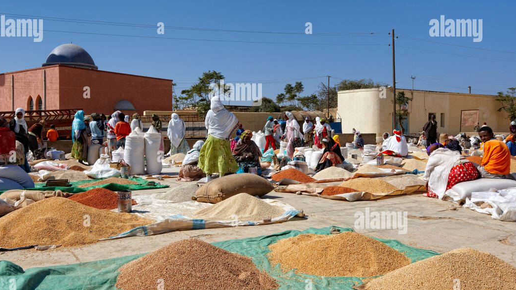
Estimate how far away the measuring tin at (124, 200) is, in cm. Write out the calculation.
Edge pixels: (124, 190), (124, 212)
Actual size ≈ 28.4 cm
Size in pixels = 212 - 190 = 22 px
Focal length ≈ 420 px
Distance from the camera = focal length × actual size / size in pixels = 420 × 28.4 / 22 = 542.2 cm
